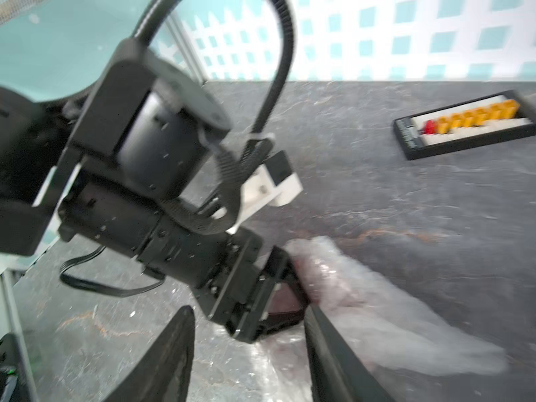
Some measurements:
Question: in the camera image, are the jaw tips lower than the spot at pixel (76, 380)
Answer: No.

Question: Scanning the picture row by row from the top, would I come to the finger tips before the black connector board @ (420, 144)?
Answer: No.

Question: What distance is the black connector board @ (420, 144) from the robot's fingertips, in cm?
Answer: Something like 33.7 cm.

